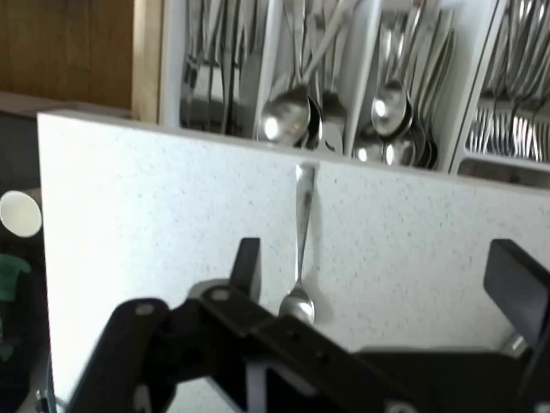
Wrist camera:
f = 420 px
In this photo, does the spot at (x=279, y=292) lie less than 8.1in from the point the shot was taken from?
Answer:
no
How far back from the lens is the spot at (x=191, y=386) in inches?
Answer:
21.0in
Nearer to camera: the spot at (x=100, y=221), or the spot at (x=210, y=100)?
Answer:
the spot at (x=100, y=221)
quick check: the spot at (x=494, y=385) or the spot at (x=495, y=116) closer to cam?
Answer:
the spot at (x=494, y=385)
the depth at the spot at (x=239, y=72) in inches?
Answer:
21.1in
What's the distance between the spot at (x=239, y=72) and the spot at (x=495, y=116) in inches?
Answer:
12.4in
